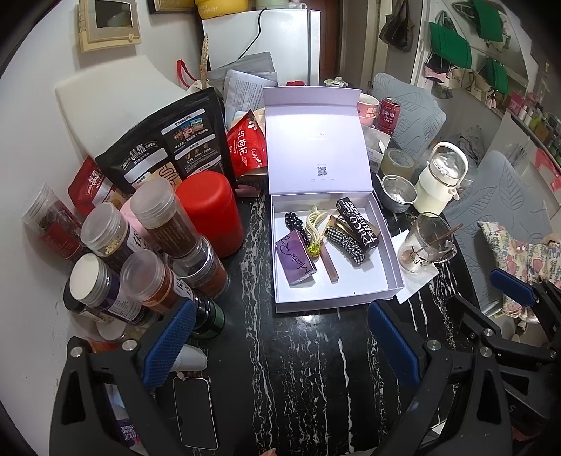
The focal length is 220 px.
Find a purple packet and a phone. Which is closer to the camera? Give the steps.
Purple packet: at (297, 263), depth ≈ 37.6 cm
Phone: at (191, 393), depth ≈ 27.4 cm
Comparison: 27.4 < 37.6
Answer: phone
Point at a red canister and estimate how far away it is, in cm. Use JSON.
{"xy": [207, 198], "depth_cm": 30.9}
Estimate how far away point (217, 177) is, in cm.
33.2
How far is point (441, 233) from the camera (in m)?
0.327
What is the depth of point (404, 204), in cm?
41.2
